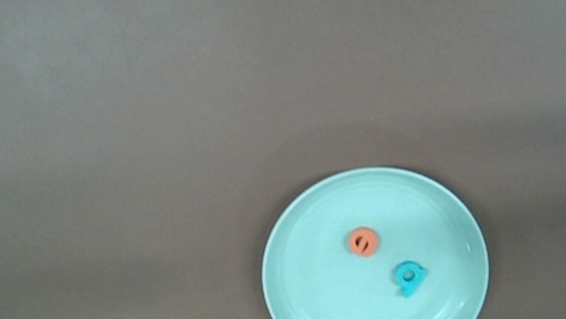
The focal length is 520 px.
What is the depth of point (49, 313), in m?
0.487
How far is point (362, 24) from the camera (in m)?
0.422
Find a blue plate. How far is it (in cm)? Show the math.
Location: (338, 303)
Opposite edges: (263, 272), (488, 272)
Span in the image = 488 - 263 = 225 px
Actual span ≈ 19.7 cm
Depth = focal length × actual span / span in the image = 520 × 19.7 / 225 = 45.5 cm
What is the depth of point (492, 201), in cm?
45.8
